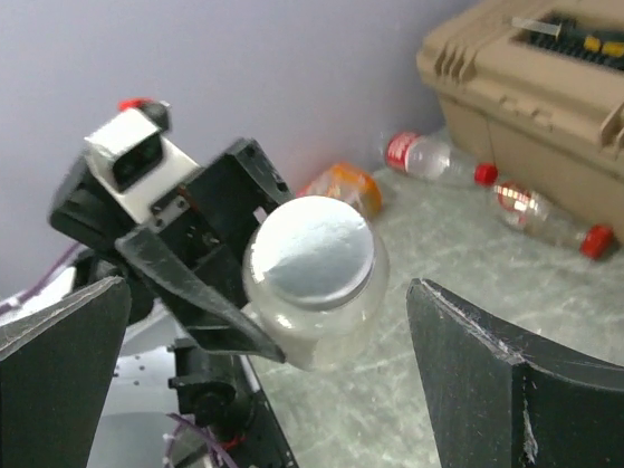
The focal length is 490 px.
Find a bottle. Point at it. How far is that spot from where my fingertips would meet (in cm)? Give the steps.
Where the fingertips would meet: at (267, 289), depth ≈ 14.9 cm
Bottle: at (424, 156), depth ≈ 78.1 cm
Ahead = object depth - fingertip depth = 78.1 - 14.9 = 63.2 cm
Right of the fingertips ≈ 22.8 cm
Down from the fingertips ≈ -13.3 cm
Distance = √(ahead² + right² + down²) = √(63.2² + 22.8² + (-13.3)²) = 68.5 cm
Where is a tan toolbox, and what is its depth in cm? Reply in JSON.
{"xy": [555, 115], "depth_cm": 52.2}
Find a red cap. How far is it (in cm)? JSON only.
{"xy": [598, 240], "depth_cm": 56.8}
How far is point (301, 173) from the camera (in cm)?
84.5
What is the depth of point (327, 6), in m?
0.713
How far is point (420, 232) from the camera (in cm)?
73.7
